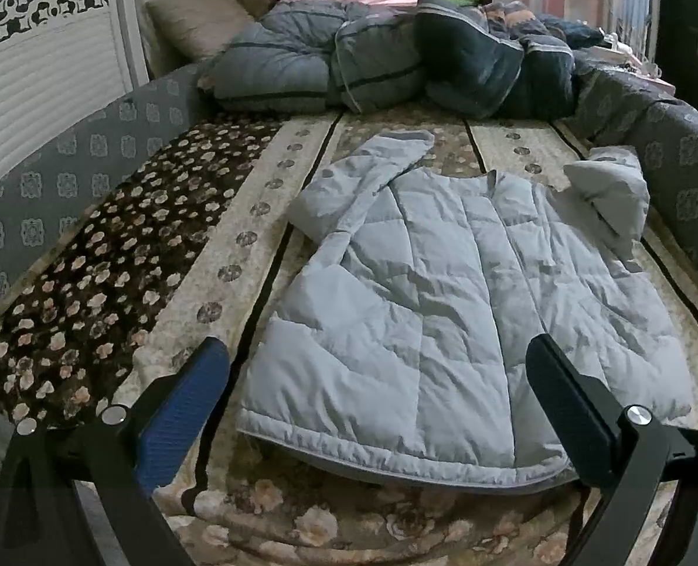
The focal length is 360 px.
How much distance lies between the rumpled blue striped duvet at column 375, row 59 and the pillow at column 194, row 18, point to point in centimeters? Round it. Leave out the unit. 106
For the floral bedspread at column 235, row 240 and the rumpled blue striped duvet at column 375, row 59, whose distance to the camera is larger? rumpled blue striped duvet
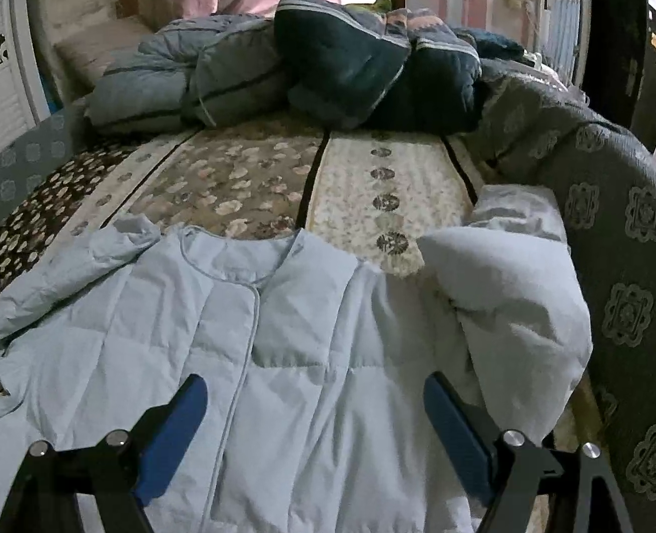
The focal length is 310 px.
How much distance lies between the point at column 270, row 489 and the point at column 323, row 253, point to point in centimeters? Round it. Leave out the unit. 25
For the patchwork floral bedspread at column 262, row 186 and the point at column 306, row 324, whose distance to the camera is larger? patchwork floral bedspread at column 262, row 186
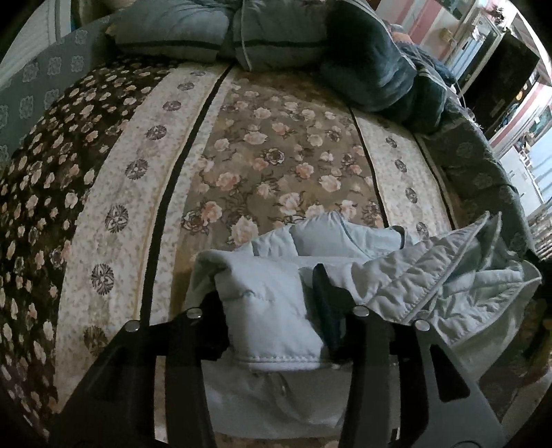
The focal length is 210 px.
How much distance lies between the dark blanket at column 372, row 69 and the floral patchwork cover at column 276, row 155, point to point in centimeters? Round it. Leave out the unit. 44
For the floral patchwork cover at column 276, row 155 and the dark blanket at column 372, row 69, whose distance to the camera is larger? dark blanket
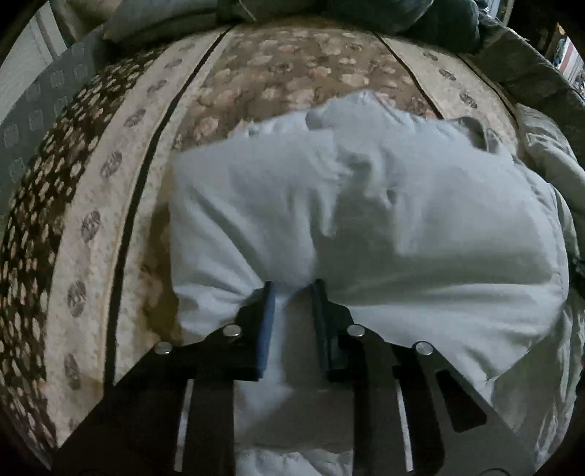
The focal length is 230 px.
How much distance lies between the large white garment at column 365, row 219 and the point at column 450, row 353, point to point in centimeters? Round it. Leave out the unit. 10
For the point at column 106, row 186 and the patterned bedspread at column 292, row 66, whose distance to the camera is larger? patterned bedspread at column 292, row 66
